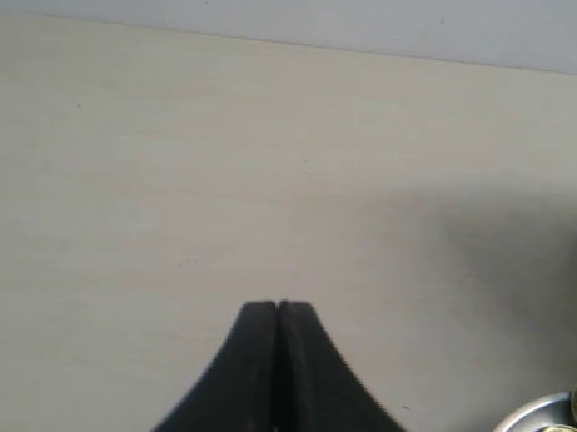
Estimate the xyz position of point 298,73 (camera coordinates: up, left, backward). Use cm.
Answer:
(13.9, -1.0, -59.2)

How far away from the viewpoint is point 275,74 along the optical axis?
58.5 cm

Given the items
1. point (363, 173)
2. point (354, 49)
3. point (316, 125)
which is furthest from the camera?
point (354, 49)

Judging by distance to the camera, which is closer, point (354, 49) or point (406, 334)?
point (406, 334)

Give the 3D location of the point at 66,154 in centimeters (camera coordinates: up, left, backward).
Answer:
(4.4, 15.8, -43.7)

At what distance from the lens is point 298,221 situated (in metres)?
0.416

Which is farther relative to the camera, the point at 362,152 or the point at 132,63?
the point at 132,63

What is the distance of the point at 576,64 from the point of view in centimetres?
67.6

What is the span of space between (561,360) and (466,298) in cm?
6.0

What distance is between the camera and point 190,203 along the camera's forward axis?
0.415 m

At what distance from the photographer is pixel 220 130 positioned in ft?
1.611

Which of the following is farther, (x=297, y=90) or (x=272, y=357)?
(x=297, y=90)

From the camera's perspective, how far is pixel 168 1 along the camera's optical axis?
609mm

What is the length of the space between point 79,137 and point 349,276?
0.748 ft

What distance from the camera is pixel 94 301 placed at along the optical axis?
33.8 cm

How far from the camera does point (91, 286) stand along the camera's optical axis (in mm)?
346

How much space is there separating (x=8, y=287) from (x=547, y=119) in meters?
0.489

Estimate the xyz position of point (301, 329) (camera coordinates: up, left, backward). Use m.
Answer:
(-0.019, -0.002, -0.104)

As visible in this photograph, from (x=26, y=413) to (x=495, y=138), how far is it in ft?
1.400

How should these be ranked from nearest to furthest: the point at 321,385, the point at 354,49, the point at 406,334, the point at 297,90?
the point at 321,385 → the point at 406,334 → the point at 297,90 → the point at 354,49

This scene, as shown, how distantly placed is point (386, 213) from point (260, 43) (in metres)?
0.286

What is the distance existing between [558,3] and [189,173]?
0.436 metres

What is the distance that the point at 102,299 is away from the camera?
33.9cm
